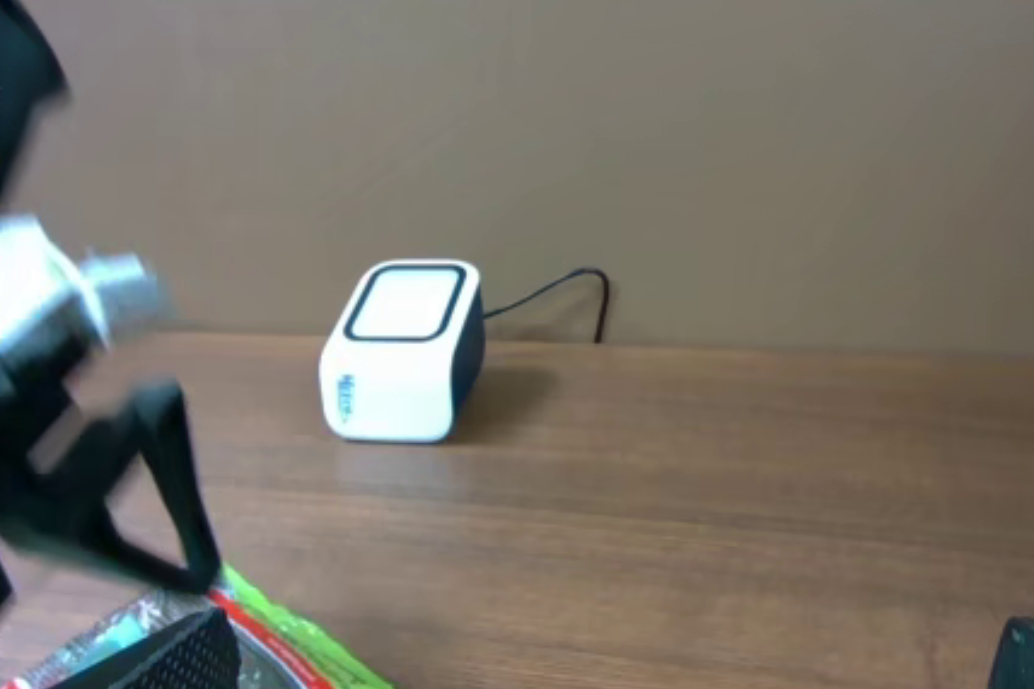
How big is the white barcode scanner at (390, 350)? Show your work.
Real size ≈ 10.5 cm
Endpoints: (324, 350), (484, 350)
Size in the image = 484 − 324 = 160 px
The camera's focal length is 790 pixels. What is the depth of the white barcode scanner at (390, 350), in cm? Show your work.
Distance = focal length × real size ÷ size in the image = 790 × 10.5 ÷ 160 = 51.8 cm
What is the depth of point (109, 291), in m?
0.284
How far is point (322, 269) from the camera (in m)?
0.669
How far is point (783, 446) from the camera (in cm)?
49.2
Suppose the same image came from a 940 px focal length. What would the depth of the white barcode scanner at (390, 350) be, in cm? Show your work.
Distance = focal length × real size ÷ size in the image = 940 × 10.5 ÷ 160 = 61.7 cm
